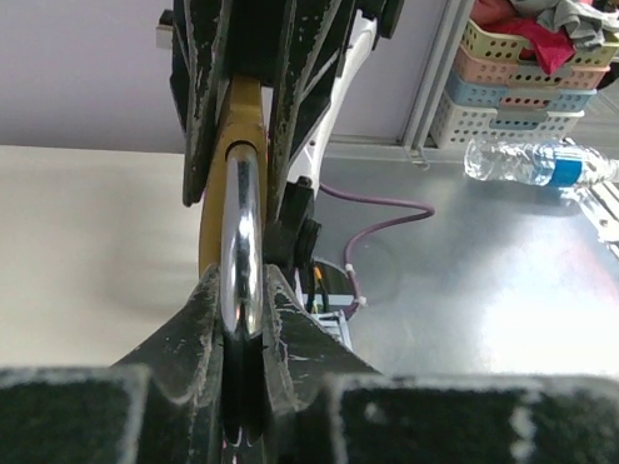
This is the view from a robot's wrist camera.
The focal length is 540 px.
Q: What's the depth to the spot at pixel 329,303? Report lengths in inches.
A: ~22.4 in
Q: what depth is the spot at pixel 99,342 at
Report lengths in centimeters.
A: ~49.3 cm
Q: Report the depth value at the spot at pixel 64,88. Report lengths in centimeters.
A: ~69.9 cm
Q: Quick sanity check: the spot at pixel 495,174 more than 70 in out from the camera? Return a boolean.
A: False
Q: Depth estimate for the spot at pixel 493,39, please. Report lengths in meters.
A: ~0.710 m
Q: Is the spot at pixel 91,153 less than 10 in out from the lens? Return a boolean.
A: False
